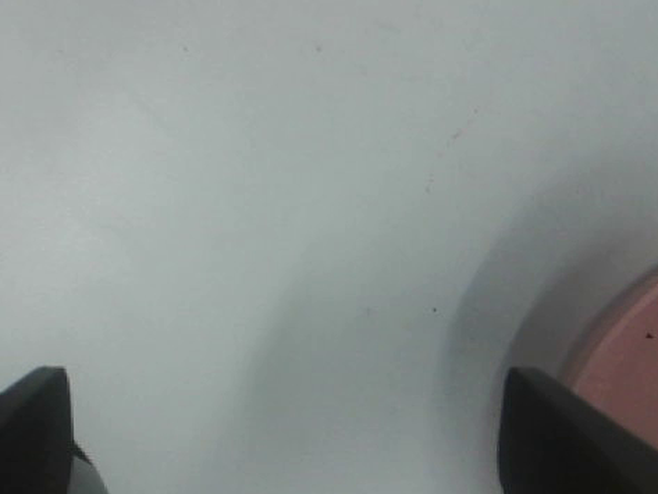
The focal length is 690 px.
**What is the true 3D distance from pixel (283, 294) to pixel (194, 490)? (Unit: inches)**
2.9 in

**What is the true 3D distance from pixel (219, 298) to pixel (429, 337)? (Unit: inches)**
3.0 in

**What is the true 3D distance from pixel (580, 361) to pixel (309, 340)? (Unit: inches)**
3.8 in

